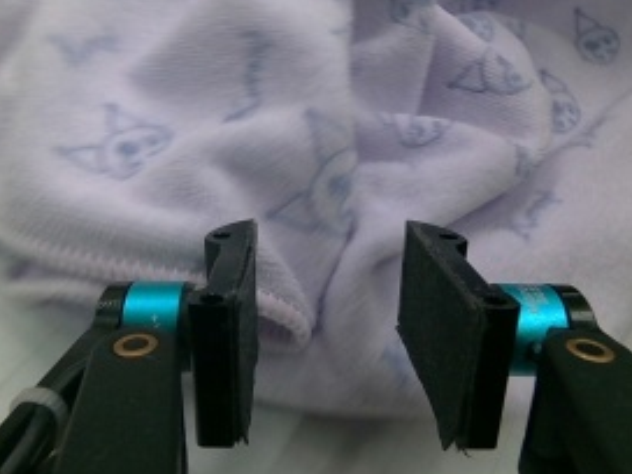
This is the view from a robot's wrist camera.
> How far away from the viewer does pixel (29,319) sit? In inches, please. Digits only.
5.4
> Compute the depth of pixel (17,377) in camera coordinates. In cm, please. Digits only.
13.2
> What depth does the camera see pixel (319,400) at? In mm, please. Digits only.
124
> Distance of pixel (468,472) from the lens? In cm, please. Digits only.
13.6
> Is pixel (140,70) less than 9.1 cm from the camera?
no
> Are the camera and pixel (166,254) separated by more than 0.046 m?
yes
